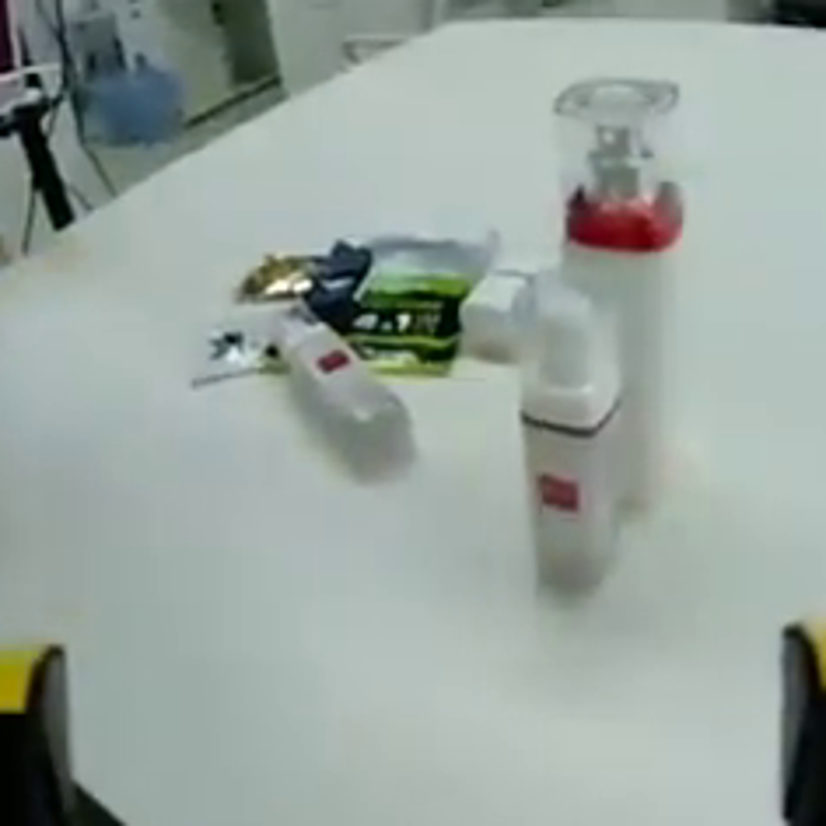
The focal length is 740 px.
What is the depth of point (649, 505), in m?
0.29
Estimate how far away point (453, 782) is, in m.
0.20
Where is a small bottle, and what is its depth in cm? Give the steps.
Location: (575, 446)
Opposite edges: (523, 434), (621, 434)
Size in the image = 621 - 523 = 98 px
Real size ≈ 3.1 cm
Distance = focal length * real size / size in the image = 740 * 3.1 / 98 = 23.4 cm
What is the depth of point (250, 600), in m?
0.28
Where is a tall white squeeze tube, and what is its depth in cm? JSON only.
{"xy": [621, 190], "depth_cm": 22.8}
